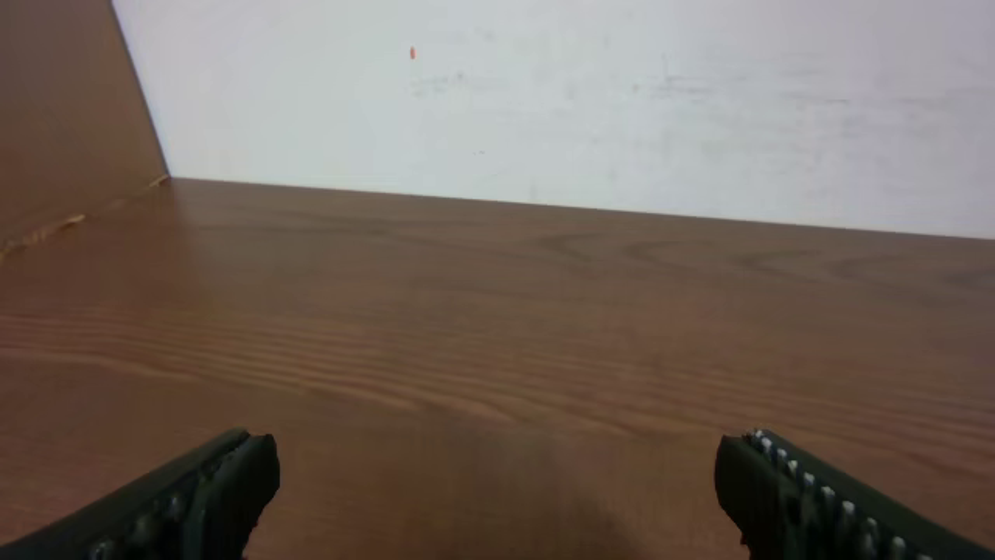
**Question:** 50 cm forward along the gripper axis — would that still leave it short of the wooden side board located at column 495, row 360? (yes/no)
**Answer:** No.

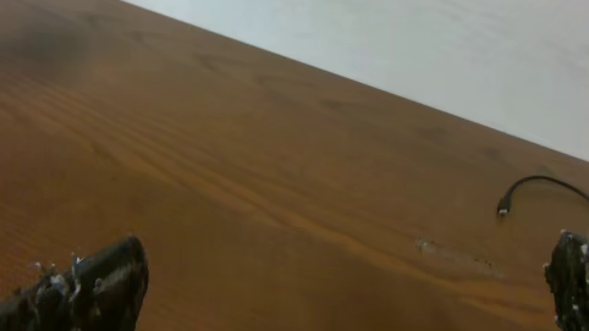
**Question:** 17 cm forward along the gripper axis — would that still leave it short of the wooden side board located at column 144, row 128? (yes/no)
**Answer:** Yes.

